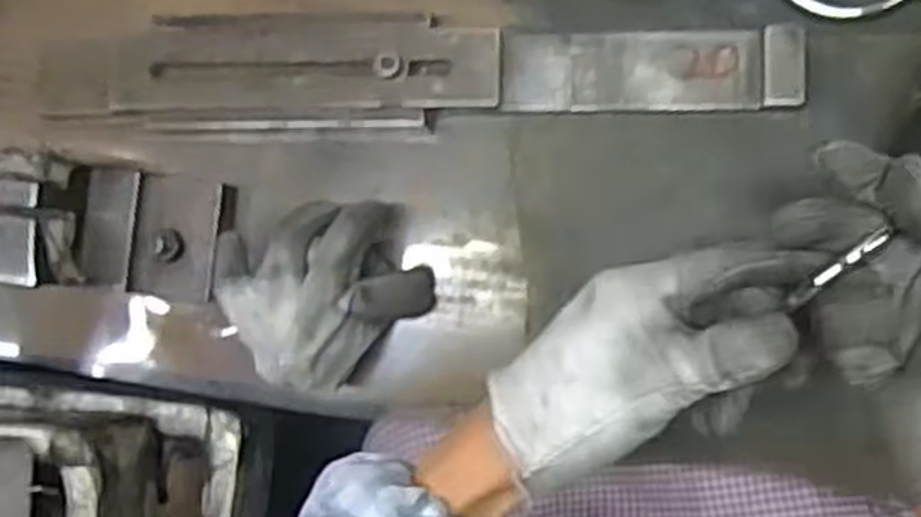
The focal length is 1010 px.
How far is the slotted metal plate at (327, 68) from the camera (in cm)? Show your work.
Edge pixels: (109, 73), (502, 73)
True size ≈ 20.0 cm
Size in pixels = 502 − 109 = 393 px
Depth = focal length × true size ÷ size in pixels = 1010 × 20.0 ÷ 393 = 51.4 cm
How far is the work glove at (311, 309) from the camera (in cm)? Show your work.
Edge pixels: (221, 312), (397, 212)
True size ≈ 10.0 cm
Size in pixels = √((397 − 221)² + (312 − 212)²) = 202 px
Depth = focal length × true size ÷ size in pixels = 1010 × 10.0 ÷ 202 = 50.0 cm
